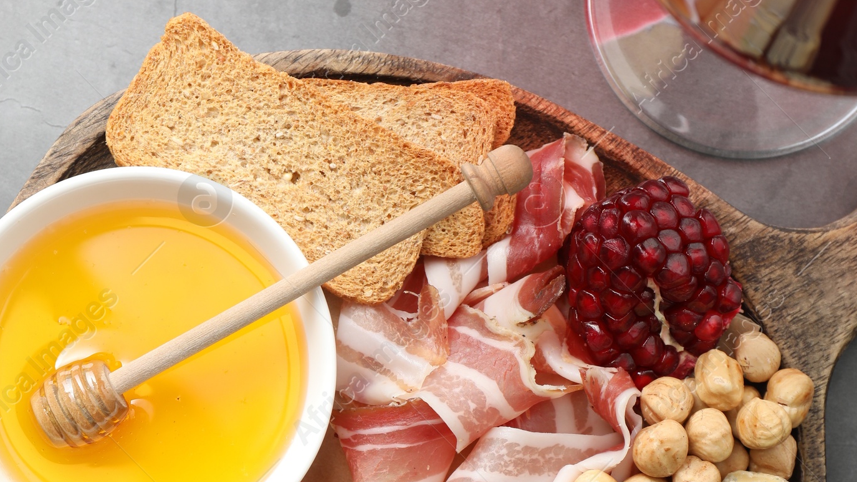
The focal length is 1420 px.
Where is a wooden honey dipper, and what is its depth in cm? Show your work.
Position in the image: (104, 387)
Edge pixels: (41, 423), (526, 158)
Size in pixels = sqrt((526 - 41)**2 + (423 - 158)**2) = 553 px
Real size ~ 14.8 cm
Depth = focal length * real size / size in pixels = 1420 * 14.8 / 553 = 38.0 cm
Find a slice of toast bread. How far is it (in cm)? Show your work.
Position in the image: (276, 148)
Edge pixels: (138, 73), (419, 235)
Size in pixels = sqrt((419 - 138)**2 + (235 - 73)**2) = 324 px
Real size ~ 9.6 cm
Depth = focal length * real size / size in pixels = 1420 * 9.6 / 324 = 42.1 cm
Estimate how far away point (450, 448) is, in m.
0.429
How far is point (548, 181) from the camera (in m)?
0.416
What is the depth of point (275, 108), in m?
0.422
